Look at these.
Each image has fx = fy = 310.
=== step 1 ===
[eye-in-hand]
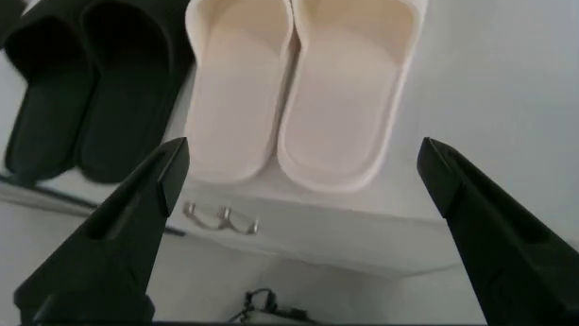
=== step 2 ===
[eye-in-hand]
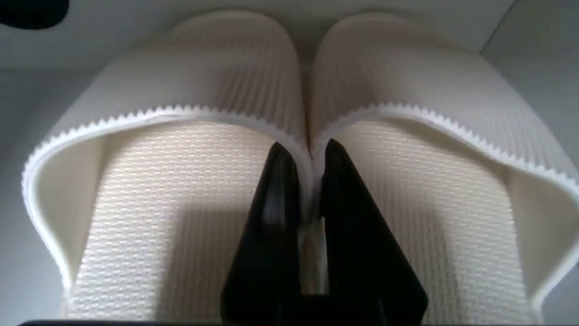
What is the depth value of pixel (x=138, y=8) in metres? approx. 0.169 metres
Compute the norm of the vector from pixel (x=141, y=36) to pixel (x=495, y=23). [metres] approx. 0.211 metres
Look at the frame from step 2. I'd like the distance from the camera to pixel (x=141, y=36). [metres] approx. 0.180 metres
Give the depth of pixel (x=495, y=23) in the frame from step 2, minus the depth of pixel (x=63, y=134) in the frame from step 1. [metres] -0.150 metres
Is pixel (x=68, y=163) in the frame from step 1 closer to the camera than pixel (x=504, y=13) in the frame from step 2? no
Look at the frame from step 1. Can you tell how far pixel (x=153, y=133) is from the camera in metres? approx. 0.318 metres
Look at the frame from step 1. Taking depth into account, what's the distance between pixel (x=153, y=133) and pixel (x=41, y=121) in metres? approx. 0.150 metres
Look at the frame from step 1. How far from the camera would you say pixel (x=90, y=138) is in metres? approx. 0.328 metres
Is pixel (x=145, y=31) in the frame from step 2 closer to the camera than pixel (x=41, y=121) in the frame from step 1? yes
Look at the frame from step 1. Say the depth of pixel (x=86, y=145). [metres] approx. 0.326 metres
